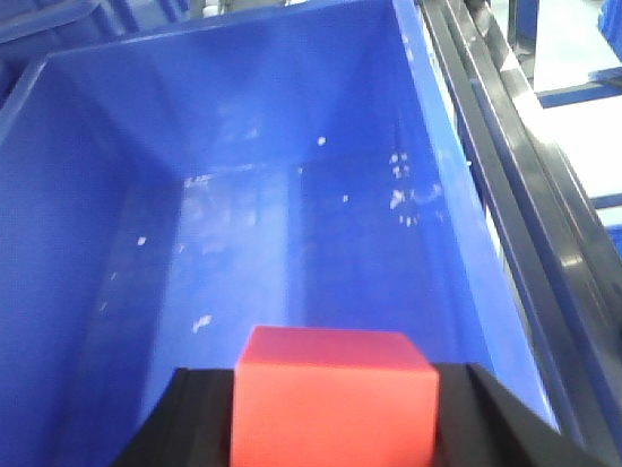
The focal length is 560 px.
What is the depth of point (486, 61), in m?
0.740
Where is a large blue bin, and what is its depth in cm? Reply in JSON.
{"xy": [175, 191], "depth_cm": 63.2}
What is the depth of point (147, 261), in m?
0.566
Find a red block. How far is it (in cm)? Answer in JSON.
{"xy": [334, 406], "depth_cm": 9.1}
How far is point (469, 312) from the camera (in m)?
0.288
